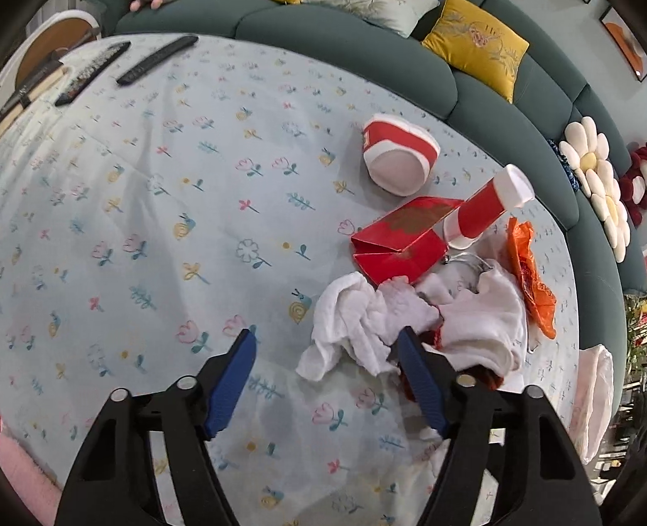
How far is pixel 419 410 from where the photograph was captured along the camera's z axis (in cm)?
15.6

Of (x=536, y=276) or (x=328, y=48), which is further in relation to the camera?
(x=328, y=48)

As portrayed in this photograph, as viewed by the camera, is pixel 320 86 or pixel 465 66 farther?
pixel 465 66

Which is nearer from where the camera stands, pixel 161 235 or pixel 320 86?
pixel 161 235

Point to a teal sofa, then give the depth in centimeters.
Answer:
[366,55], 52.8 centimeters

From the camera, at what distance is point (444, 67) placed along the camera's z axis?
24.50 inches

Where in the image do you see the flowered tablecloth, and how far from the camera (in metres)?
(159, 226), 0.154 metres

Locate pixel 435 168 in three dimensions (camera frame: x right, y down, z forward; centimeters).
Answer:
(13.1, -11.1, 26.5)

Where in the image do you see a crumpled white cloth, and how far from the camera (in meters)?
(350, 321), 0.142 meters

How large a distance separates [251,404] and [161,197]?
15.9 cm

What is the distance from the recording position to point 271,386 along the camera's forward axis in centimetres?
14.0

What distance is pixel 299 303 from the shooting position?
0.165 metres

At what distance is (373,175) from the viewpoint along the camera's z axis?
0.211 metres

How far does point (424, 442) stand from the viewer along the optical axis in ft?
0.483

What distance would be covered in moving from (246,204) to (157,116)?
154 millimetres

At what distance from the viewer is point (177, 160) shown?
0.177m

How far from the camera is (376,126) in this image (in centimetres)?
21.6

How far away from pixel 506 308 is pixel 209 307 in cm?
20.1

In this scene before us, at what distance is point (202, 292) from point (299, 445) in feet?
0.375

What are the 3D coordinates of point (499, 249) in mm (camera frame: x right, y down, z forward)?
(208, -16, 250)
